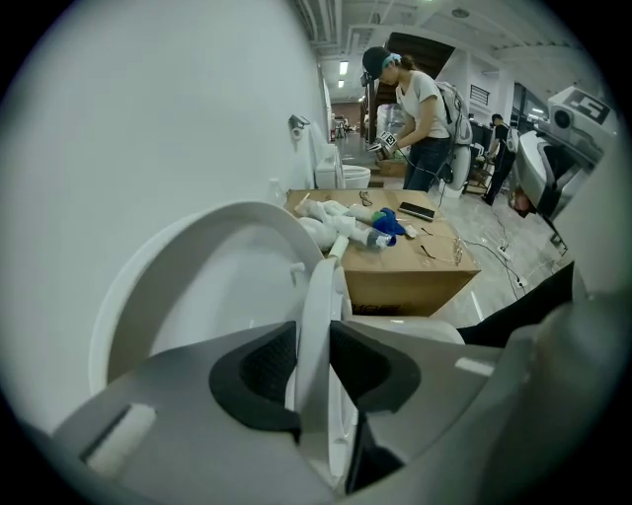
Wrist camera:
Q1. Give me the range from the camera to the spot at pixel 189,204. Use centimetres. Answer in JSON.
A1. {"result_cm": 26.1}

Q2. So how far away from us is the lid located at 216,286 in this picture in centimetres? Answer in JSON.
A2. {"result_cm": 10.3}

Q3. Which one is deeper in the image, the spot at pixel 295,134 or the spot at pixel 357,185? Answer in JSON.
A3. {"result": "spot at pixel 357,185"}

Q4. Need depth of the spot at pixel 222,130 from the camera. Use centimetres. Answer in JSON.
A4. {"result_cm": 31.8}

Q5. How much distance separates the camera from the spot at pixel 396,301 in centimetres? Answer in JSON.
A5. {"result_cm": 48.5}

Q6. For this image, determine the depth of the spot at pixel 233,157. Use centimetres. Answer in JSON.
A6. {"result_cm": 38.5}

